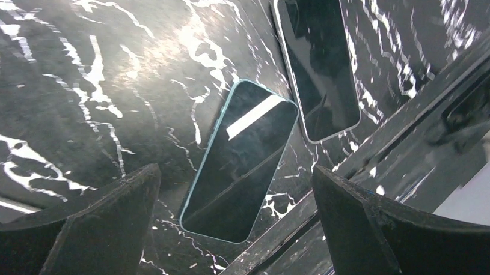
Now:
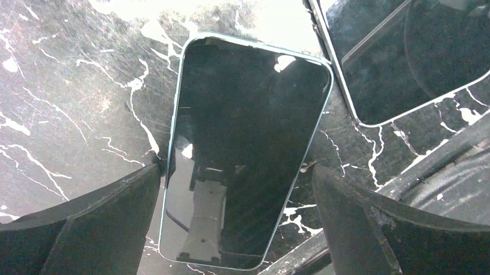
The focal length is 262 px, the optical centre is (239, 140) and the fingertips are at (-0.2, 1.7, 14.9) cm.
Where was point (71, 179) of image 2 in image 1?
[133, 154]
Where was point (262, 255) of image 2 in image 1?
[248, 234]
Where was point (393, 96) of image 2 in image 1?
[322, 127]
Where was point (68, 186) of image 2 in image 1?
[128, 160]
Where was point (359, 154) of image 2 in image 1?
[307, 161]
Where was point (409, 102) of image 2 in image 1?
[329, 132]
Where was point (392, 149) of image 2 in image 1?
[322, 160]
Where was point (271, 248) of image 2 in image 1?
[254, 228]
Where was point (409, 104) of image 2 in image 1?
[329, 133]
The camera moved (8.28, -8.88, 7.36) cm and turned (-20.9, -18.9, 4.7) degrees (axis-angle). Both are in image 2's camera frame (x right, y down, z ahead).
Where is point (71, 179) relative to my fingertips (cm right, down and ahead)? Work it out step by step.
Same point in image 1: (133, 154)
Lens distortion: small
Corrected for the turn = (133, 154) rotated by (20.9, 18.9, -4.7) degrees = (221, 63)
Shift in x = 221 − 71 = 150 px
Pixels from centre = 221 − 239 = -18 px
Depth = (focal length × move right − pixels from centre × move ahead) / shift = (262 × 8.28 − (-18) × 7.36) / 150 = (2169.36 − (-132.48)) / 150 = 2301.84 / 150 = 15.3 cm
Right of the camera = (x − centre x) × depth / focal length = (71 − 239) × 15.3 / 262 = -9.8 cm
Down from the camera = (y − centre y) × depth / focal length = (179 − 140) × 15.3 / 262 = 2.3 cm
From the fingertips = (right, down, depth) − fingertips = (-9.8, 2.3, 15.3) − (-0.2, 1.7, 14.9) = (-9.6, 0.6, 0.4) cm
Between the fingers? no
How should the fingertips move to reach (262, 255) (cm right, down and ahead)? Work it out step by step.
Same point in image 1: (248, 234)
Lens distortion: small
Corrected for the turn = (248, 234) rotated by (20.9, 18.9, -4.7) degrees = (340, 132)
Shift in y = 132 − 255 = -123 px
Pixels from centre = 132 − 140 = -8 px
Depth = (focal length × move down − pixels from centre × move ahead) / shift = (262 × (-8.88) − (-8) × 7.36) / (-123) = (-2326.56 − (-58.88)) / (-123) = -2267.68 / (-123) = 18.4 cm
Right of the camera = (x − centre x) × depth / focal length = (262 − 239) × 18.4 / 262 = 1.6 cm
Down from the camera = (y − centre y) × depth / focal length = (255 − 140) × 18.4 / 262 = 8.1 cm
From the fingertips = (right, down, depth) − fingertips = (1.6, 8.1, 18.4) − (-0.2, 1.7, 14.9) = (1.8, 6.4, 3.5) cm
Between the fingers? no
